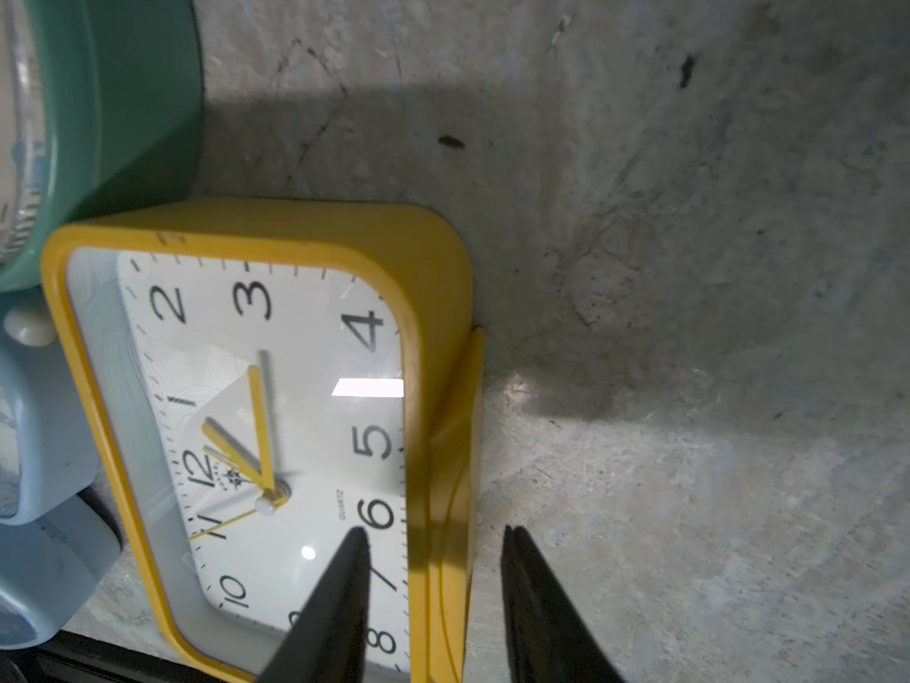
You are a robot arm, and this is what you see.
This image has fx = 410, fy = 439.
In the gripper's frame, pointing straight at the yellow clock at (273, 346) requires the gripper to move up.
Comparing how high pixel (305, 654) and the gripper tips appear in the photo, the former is lower.
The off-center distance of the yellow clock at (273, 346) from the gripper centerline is 3.4cm to the left.
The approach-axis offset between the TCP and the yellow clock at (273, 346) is 1.3cm.
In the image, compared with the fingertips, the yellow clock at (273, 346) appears higher.
